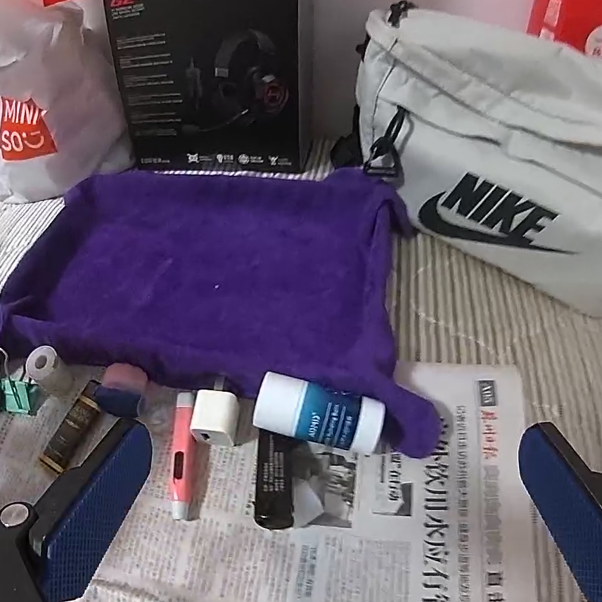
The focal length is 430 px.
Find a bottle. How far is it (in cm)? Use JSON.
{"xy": [297, 409], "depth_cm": 24.4}
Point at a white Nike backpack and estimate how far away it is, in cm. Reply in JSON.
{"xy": [520, 152], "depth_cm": 30.7}
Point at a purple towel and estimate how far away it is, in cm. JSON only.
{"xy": [188, 279], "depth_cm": 36.0}
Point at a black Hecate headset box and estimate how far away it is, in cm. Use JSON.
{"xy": [212, 57], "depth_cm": 37.5}
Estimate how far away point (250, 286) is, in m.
0.355
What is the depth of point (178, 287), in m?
0.353
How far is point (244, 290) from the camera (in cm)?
35.2
